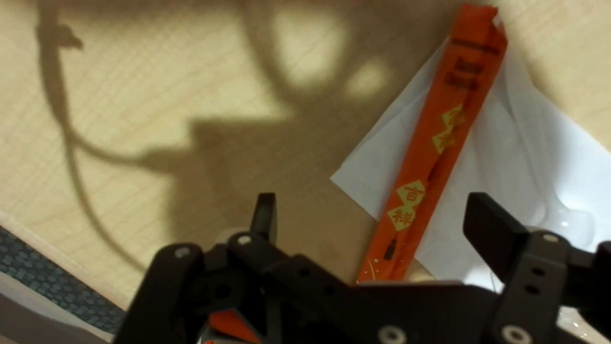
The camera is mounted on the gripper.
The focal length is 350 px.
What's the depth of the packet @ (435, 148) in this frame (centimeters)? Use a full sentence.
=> The depth of the packet @ (435, 148) is 17.9 cm.
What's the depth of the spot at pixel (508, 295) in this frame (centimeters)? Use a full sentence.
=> The depth of the spot at pixel (508, 295) is 8.2 cm.
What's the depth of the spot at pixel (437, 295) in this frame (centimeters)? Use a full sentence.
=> The depth of the spot at pixel (437, 295) is 9.3 cm.
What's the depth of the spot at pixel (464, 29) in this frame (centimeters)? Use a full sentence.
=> The depth of the spot at pixel (464, 29) is 15.3 cm.
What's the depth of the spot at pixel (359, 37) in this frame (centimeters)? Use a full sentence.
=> The depth of the spot at pixel (359, 37) is 16.4 cm.
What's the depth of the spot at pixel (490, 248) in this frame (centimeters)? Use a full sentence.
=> The depth of the spot at pixel (490, 248) is 13.9 cm.
